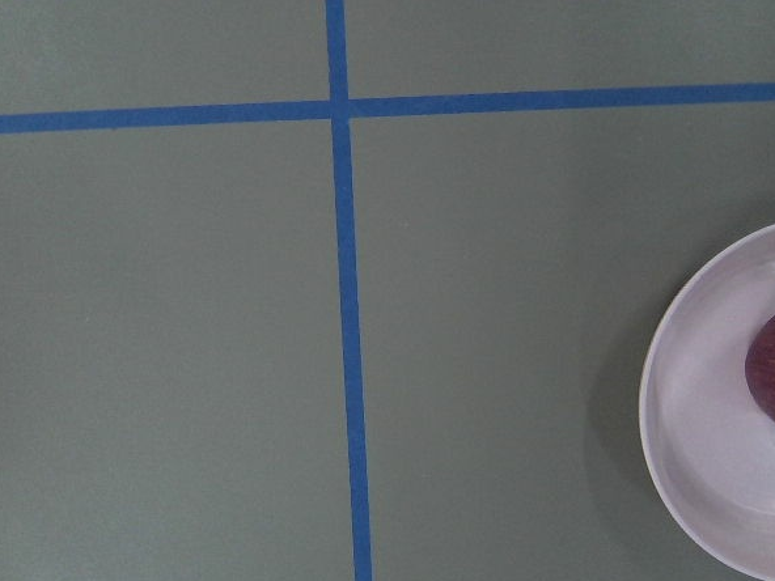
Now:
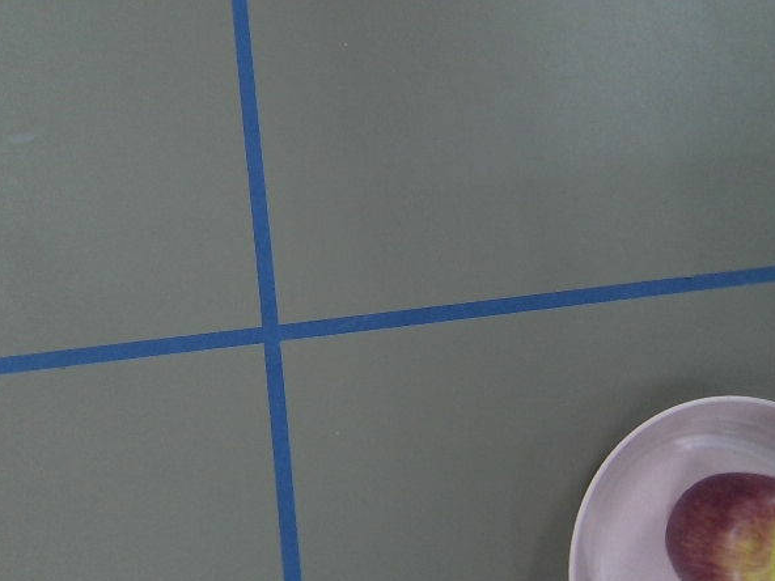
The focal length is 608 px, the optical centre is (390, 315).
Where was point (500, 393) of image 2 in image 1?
[587, 195]
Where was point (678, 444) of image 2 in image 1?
[774, 266]
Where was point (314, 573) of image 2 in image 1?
[373, 364]
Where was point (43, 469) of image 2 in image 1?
[97, 236]
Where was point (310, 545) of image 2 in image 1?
[371, 336]
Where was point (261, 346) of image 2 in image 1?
[328, 122]
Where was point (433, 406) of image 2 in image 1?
[512, 204]
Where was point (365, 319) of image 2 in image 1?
[446, 101]
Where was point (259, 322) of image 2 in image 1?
[327, 94]
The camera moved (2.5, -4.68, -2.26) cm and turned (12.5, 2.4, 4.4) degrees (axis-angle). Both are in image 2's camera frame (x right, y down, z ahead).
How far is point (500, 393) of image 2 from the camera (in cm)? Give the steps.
In image 1: (587, 195)
Lens distortion: small
Corrected for the turn = (587, 195) rotated by (-12.5, -2.4, -4.4) degrees = (551, 316)
Parallax in y = 316 − 393 = -77 px
Pixels from centre = 316 − 315 = 1 px
Depth = (focal length × move down − pixels from centre × move ahead) ÷ parallax = (608 × (-4.68) − 1 × (-2.26)) ÷ (-77) = (-2845.44 − (-2.26)) ÷ (-77) = -2843.18 ÷ (-77) = 36.9 cm
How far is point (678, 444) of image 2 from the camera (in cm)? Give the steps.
In image 1: (774, 266)
Lens distortion: small
Corrected for the turn = (774, 266) rotated by (-12.5, -2.4, -4.4) degrees = (740, 371)
Parallax in y = 371 − 444 = -73 px
Pixels from centre = 371 − 315 = 56 px
Depth = (focal length × move down − pixels from centre × move ahead) ÷ parallax = (608 × (-4.68) − 56 × (-2.26)) ÷ (-73) = (-2845.44 − (-126.56)) ÷ (-73) = -2718.88 ÷ (-73) = 37.2 cm
